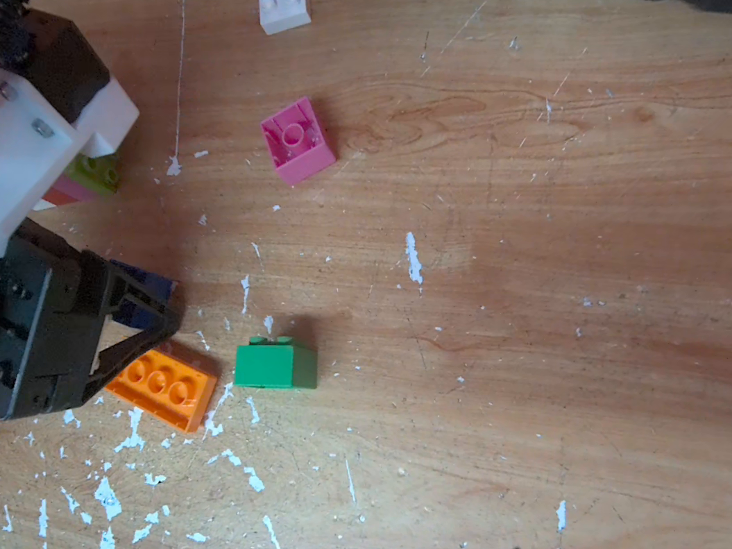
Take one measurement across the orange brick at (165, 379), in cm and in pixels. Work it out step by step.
True size ≈ 3.3 cm
Edge pixels: (149, 413), (175, 360)
Size in pixels = sqrt((175 - 149)^2 + (413 - 360)^2) = 59 px
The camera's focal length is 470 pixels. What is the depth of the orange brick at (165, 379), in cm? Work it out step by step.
Depth = focal length * true size / size in pixels = 470 * 3.3 / 59 = 26.3 cm
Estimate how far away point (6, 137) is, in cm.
18.9
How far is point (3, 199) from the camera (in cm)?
18.9
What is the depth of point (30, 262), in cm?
19.3
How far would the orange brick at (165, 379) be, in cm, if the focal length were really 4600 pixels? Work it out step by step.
Depth = focal length * true size / size in pixels = 4600 * 3.3 / 59 = 257.3 cm
